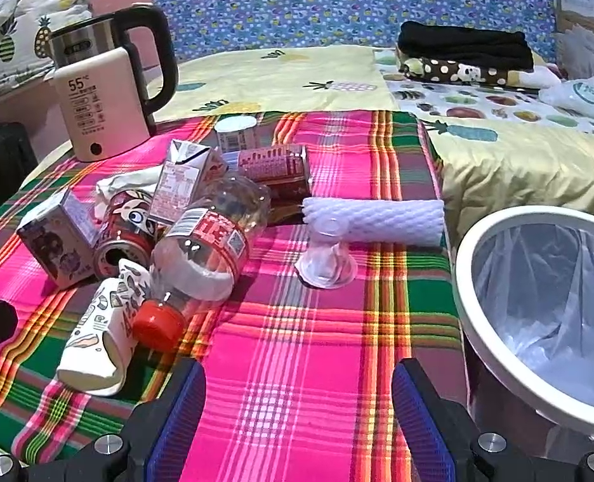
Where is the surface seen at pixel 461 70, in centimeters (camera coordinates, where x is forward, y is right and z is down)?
(100.3, 48.2, -51.0)

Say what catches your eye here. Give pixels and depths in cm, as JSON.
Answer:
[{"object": "bin", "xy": [584, 319], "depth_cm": 32.5}, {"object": "cup", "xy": [105, 338], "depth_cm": 18.9}]

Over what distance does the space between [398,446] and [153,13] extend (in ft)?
1.903

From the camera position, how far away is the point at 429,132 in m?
0.701

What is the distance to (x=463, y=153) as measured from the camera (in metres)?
0.618

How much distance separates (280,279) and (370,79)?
956mm

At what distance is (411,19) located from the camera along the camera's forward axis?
126.7 centimetres

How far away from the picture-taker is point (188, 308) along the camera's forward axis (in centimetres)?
24.4

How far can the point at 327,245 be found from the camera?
0.896ft

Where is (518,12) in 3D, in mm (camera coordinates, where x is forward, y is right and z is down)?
(1135, 843, -897)

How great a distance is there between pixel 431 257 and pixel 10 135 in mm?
1164

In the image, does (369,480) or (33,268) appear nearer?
(369,480)

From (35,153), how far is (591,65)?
6.096 ft

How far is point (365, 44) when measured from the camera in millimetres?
1367

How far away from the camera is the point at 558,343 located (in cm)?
35.3

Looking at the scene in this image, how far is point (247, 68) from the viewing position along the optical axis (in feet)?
4.053

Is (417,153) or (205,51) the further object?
(205,51)

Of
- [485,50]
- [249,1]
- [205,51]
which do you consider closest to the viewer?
[485,50]
